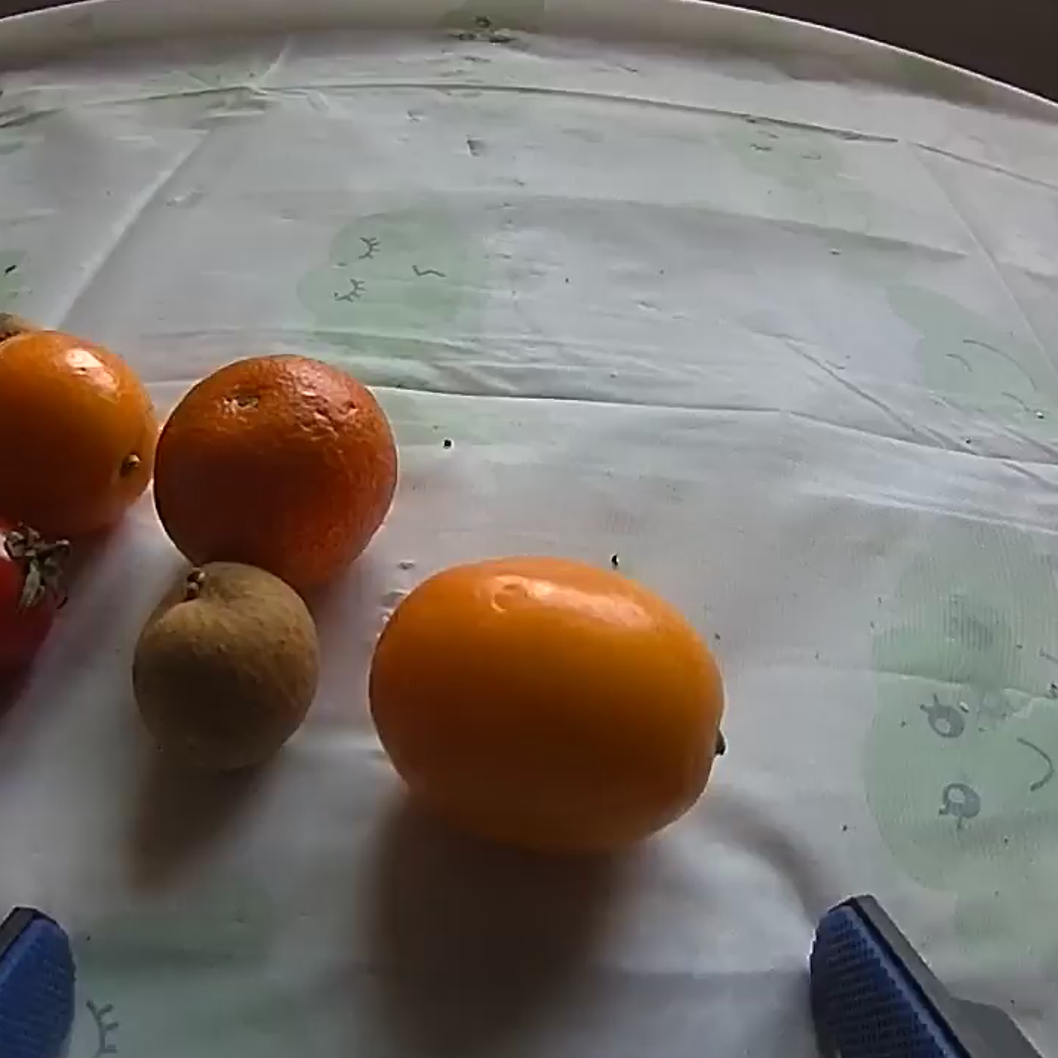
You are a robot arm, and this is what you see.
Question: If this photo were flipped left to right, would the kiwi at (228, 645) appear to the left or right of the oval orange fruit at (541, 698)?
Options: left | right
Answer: right

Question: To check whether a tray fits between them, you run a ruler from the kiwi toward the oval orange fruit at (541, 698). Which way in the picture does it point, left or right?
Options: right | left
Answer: right

